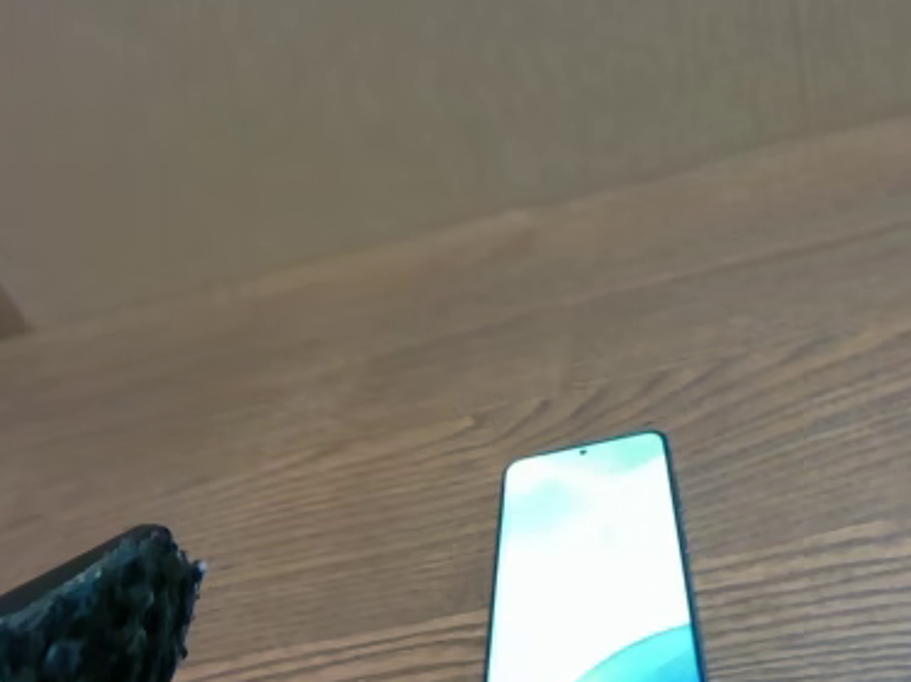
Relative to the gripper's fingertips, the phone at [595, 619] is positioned 0.009 m right, 0.153 m down and 0.128 m forward.
